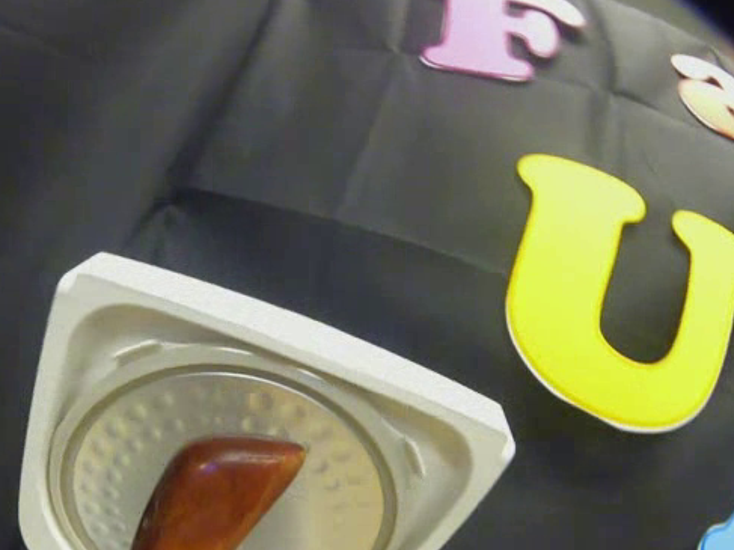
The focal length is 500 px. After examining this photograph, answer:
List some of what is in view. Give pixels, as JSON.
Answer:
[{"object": "brown wooden spoon", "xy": [216, 487]}]

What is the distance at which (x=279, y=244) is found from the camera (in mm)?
618

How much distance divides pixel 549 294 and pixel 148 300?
0.456m

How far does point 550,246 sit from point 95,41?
0.642 metres

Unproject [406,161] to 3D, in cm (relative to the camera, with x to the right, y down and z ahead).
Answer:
(6.1, -16.2, 61.5)

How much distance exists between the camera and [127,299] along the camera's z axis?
15.5 centimetres

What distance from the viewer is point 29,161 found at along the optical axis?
0.502 m

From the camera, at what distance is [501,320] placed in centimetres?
52.6

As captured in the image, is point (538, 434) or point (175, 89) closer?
point (538, 434)

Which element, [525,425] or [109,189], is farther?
[109,189]

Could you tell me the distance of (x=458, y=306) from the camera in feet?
1.786

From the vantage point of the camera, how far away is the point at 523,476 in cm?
46.5

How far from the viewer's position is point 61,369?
0.149 m

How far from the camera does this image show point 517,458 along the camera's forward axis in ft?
1.552

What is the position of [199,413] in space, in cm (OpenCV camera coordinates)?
(-6.0, 5.7, 16.2)

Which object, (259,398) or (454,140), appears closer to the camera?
(259,398)

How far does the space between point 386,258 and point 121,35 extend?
51.3 cm

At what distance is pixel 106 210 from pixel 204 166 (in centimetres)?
17.4
